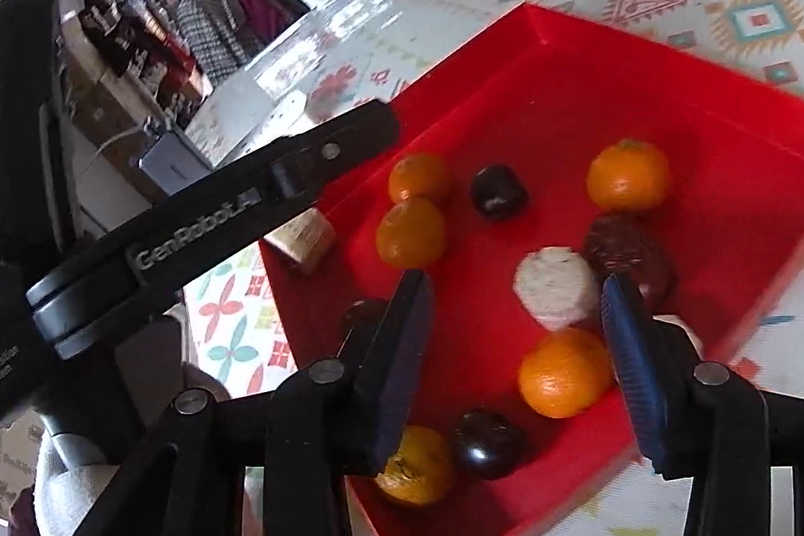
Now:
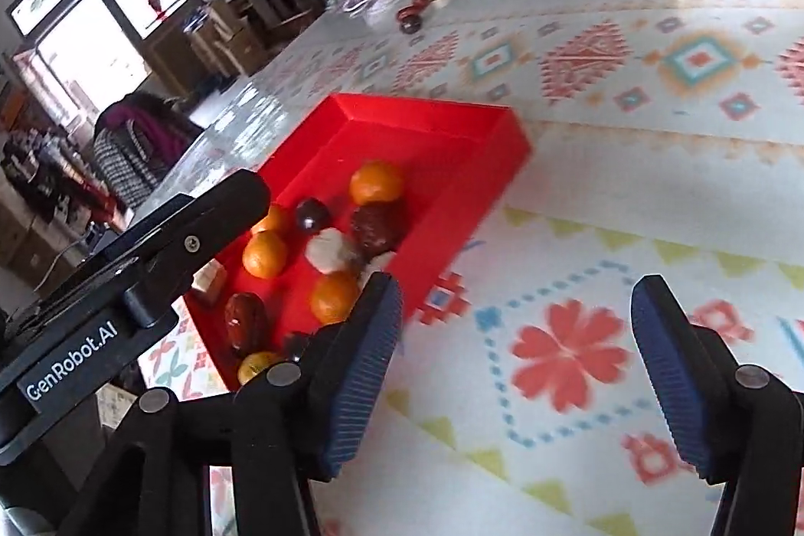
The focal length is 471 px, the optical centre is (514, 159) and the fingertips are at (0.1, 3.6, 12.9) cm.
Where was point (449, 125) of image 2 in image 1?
[732, 109]
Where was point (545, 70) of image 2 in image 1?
out of view
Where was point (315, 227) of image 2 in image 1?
[503, 211]
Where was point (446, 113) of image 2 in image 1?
[724, 87]
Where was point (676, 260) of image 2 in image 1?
out of view
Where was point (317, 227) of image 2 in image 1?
[507, 211]
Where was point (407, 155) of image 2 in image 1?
[643, 127]
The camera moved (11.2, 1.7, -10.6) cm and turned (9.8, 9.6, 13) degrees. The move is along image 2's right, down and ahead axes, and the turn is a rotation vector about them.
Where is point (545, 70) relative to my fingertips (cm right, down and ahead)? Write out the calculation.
Same point in image 1: out of view, so can't triangulate
Estimated depth ≈ 36.0 cm
Right of the camera = (x - centre x) * depth / focal length = (545 - 514) * 36.0 / 471 = 2.4 cm
Down from the camera = (y - centre y) * depth / focal length = (70 - 159) * 36.0 / 471 = -6.8 cm
From the fingertips = (right, down, depth) - fingertips = (2.4, -6.8, 36.0) - (0.1, 3.6, 12.9) = (2.3, -10.4, 23.1) cm
Would the fingertips close on that exact spot? no
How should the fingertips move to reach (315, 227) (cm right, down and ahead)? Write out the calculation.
Same point in image 1: (503, 211)
Lens distortion: too large to triangulate
Estimated depth ≈ 31.6 cm
Right of the camera ≈ -14.4 cm
Down from the camera ≈ 4.9 cm
From the fingertips = (right, down, depth) - fingertips = (-14.4, 4.9, 31.6) - (0.1, 3.6, 12.9) = (-14.5, 1.3, 18.7) cm
Would the fingertips close on that exact spot? no
